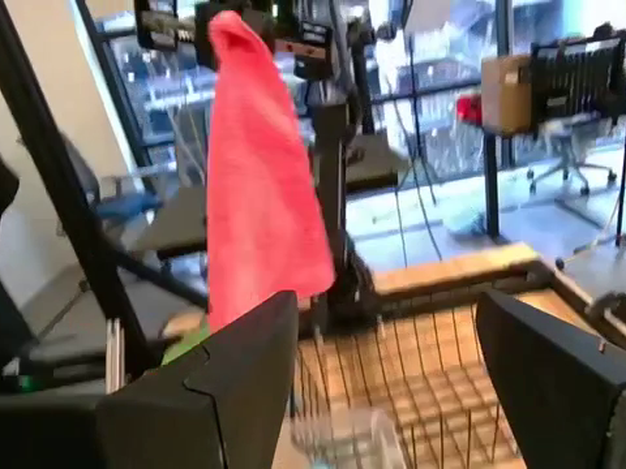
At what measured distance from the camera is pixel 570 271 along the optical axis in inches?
86.41

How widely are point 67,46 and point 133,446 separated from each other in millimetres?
3879

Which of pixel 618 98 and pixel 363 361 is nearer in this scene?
pixel 363 361

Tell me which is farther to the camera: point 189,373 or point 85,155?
point 85,155

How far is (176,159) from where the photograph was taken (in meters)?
3.306

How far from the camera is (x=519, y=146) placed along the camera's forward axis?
345.6 centimetres

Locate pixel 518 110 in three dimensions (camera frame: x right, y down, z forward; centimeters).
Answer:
(111.2, -67.4, 217.7)

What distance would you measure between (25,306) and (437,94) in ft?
11.595

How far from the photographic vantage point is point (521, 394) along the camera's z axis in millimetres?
80

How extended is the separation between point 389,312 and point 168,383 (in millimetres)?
695

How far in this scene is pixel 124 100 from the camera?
3526mm

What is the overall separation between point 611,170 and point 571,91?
5.252 ft

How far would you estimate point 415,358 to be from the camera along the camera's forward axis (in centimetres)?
62.7

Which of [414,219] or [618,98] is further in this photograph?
[414,219]

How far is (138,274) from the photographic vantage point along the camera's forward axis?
692 millimetres

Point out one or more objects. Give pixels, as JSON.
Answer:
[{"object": "pink towel", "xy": [261, 170]}]

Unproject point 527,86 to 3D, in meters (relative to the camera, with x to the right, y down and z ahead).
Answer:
(1.137, -0.785, 2.125)

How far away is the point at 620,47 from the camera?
1933 mm
